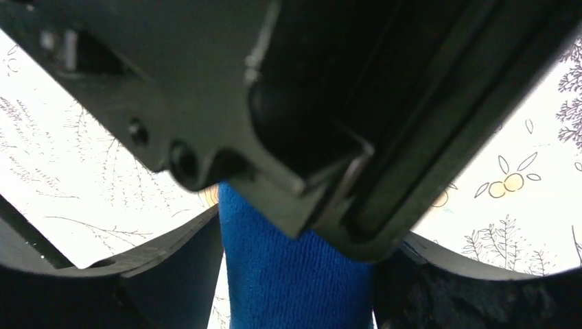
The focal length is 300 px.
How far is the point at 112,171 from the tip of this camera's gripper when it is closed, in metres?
0.09

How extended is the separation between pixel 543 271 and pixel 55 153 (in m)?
0.19

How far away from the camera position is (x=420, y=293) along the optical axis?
6.8 centimetres

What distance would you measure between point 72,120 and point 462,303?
17.3 cm

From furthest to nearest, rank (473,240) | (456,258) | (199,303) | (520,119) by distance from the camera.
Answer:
(473,240) > (520,119) > (199,303) > (456,258)

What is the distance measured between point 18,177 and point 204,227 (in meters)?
0.13

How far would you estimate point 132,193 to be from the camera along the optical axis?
6.17 inches

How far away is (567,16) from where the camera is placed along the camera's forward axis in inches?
0.97

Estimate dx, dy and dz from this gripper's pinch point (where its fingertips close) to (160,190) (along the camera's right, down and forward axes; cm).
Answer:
(-6.9, -0.5, 0.6)

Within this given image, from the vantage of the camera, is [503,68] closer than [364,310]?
Yes

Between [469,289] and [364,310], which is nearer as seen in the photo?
[469,289]

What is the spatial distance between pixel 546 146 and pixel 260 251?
0.14 m

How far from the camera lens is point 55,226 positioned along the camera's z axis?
16.7cm

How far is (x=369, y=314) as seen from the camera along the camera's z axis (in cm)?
10.2

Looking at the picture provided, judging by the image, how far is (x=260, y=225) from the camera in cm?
9.4

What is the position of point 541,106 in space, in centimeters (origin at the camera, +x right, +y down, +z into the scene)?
(10.9, -2.7, 13.0)

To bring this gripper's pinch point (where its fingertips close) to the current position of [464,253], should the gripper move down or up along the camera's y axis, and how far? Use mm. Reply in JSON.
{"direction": "down", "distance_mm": 29}

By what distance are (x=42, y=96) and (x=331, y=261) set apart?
0.507 feet

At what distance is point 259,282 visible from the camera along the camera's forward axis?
0.10 m

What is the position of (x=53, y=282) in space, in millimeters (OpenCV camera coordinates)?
(-35, 17, 43)

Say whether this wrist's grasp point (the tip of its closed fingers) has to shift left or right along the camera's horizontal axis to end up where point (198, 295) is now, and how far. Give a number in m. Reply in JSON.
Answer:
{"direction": "left", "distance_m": 0.030}

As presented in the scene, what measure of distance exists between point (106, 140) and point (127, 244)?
61 millimetres

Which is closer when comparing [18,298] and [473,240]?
[18,298]

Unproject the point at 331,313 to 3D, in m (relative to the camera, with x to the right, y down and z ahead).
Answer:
(0.012, 0.047, 0.095)

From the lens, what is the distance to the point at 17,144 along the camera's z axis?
15.1 cm

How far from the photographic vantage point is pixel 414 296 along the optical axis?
71mm

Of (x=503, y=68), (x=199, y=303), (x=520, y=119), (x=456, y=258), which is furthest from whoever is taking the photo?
(x=520, y=119)
